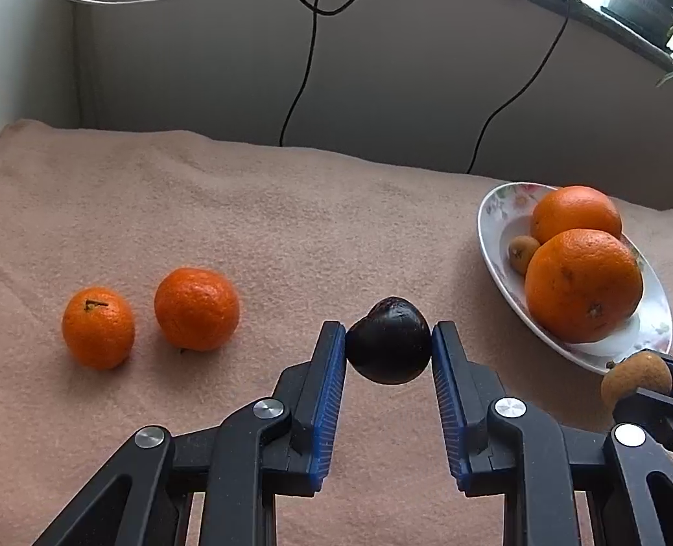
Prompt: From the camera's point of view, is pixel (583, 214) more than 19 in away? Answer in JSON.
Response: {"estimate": false}

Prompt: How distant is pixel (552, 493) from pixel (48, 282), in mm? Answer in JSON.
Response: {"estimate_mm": 234}

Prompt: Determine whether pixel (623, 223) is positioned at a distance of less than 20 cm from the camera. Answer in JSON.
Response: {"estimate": false}

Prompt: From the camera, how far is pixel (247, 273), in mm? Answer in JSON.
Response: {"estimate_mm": 216}

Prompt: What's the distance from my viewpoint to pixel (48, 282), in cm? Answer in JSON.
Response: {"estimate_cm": 17.9}

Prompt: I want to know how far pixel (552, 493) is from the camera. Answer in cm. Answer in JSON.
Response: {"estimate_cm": 5.3}

